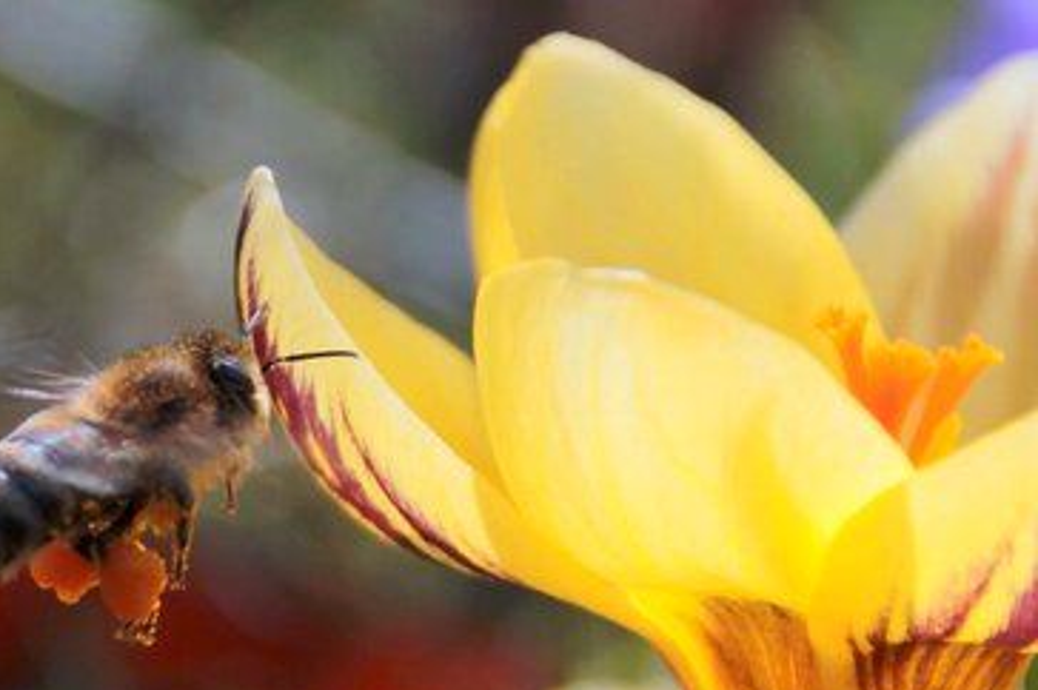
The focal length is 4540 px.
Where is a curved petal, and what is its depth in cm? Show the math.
Location: (386, 414)
Opposite edges: (243, 215), (620, 620)
Apparent span = √((620 - 243)² + (620 - 215)²) = 553 px
Real span ≈ 1.7 cm
Depth = focal length · real span / apparent span = 4540 · 1.7 / 553 = 14.0 cm
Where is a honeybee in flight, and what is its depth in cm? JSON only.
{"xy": [89, 466], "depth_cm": 15.3}
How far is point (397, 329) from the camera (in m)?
0.148
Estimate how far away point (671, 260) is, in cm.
15.6
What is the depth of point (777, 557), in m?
0.135
